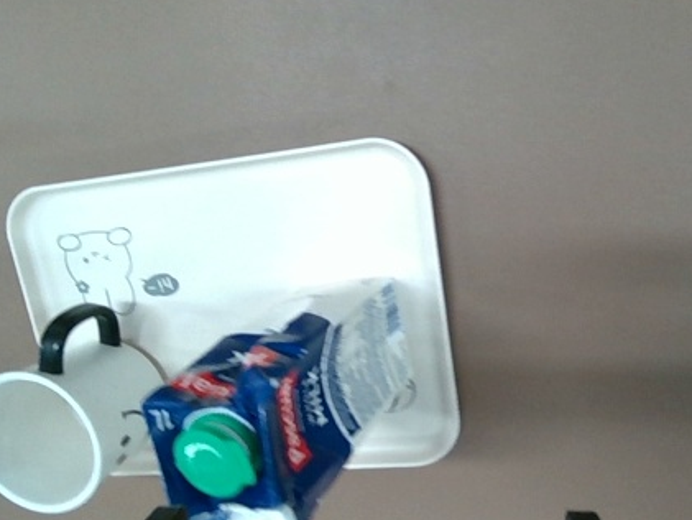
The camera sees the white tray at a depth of 0.44 meters.
